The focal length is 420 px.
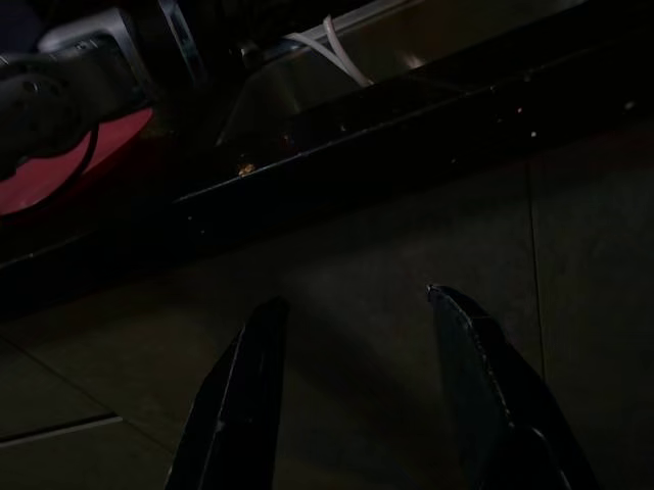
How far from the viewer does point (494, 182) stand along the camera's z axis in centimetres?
29.2

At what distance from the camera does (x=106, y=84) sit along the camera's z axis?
247 mm

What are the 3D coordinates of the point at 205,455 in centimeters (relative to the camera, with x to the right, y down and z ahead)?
(-1.8, 3.4, 6.3)

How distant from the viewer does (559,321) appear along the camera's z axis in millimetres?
391

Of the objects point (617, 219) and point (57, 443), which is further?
point (57, 443)

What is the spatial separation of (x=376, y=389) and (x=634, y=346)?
0.27 metres

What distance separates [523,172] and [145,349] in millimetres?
384

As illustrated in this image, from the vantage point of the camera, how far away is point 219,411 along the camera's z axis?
0.07m

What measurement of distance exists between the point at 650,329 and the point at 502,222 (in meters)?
0.23

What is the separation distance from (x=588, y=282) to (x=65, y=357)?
0.51m

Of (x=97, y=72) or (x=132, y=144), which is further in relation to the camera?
(x=132, y=144)

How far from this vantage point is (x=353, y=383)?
0.45m

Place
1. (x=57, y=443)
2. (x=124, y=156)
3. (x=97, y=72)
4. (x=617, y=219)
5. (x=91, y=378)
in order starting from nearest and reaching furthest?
1. (x=97, y=72)
2. (x=617, y=219)
3. (x=124, y=156)
4. (x=91, y=378)
5. (x=57, y=443)

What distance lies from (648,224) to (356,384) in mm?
309

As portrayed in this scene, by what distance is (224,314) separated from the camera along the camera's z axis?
0.38m

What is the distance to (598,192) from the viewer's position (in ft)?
0.98

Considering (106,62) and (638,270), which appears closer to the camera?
(106,62)

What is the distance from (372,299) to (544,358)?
0.690 feet

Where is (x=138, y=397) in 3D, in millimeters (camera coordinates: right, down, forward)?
(-220, 191, 482)

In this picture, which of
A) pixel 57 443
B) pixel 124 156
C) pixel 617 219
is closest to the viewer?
pixel 617 219

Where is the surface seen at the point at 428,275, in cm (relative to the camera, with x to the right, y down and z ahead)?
(8.7, 3.4, 34.9)

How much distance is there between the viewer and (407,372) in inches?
17.32

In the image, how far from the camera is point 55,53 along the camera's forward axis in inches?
9.07
